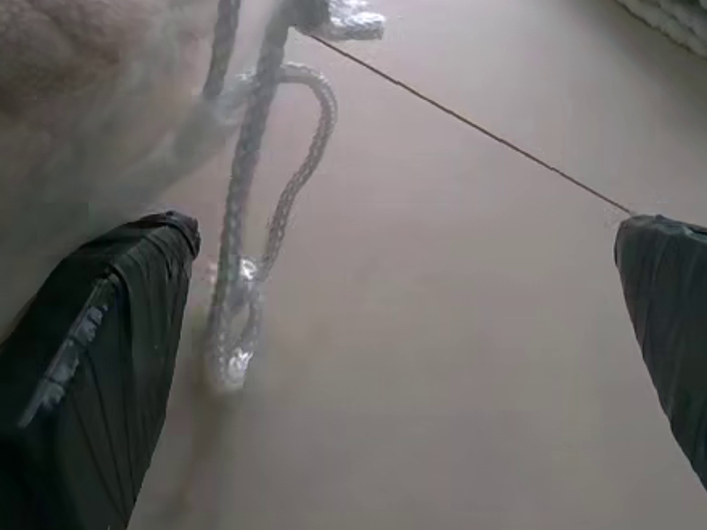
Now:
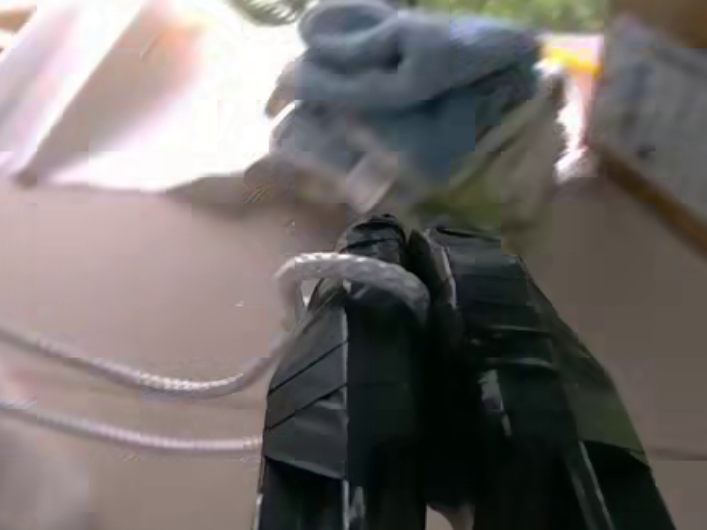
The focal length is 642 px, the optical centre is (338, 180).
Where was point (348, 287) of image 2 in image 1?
on the gripper
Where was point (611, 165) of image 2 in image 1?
out of view
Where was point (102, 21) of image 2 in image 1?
out of view
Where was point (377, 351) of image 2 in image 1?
on the gripper
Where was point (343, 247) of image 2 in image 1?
on the gripper
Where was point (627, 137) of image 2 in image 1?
out of view
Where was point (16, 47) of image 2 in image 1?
out of view
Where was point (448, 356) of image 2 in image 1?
on the gripper
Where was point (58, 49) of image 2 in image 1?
out of view
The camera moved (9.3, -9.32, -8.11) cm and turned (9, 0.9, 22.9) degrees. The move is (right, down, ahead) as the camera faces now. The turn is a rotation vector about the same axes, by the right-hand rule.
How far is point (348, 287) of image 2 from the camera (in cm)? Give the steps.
In image 1: it moves with the camera, so can't triangulate
Estimated depth ≈ 7.1 cm
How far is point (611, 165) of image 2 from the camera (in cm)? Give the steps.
In image 1: out of view, so can't triangulate
Estimated depth ≈ 35.6 cm
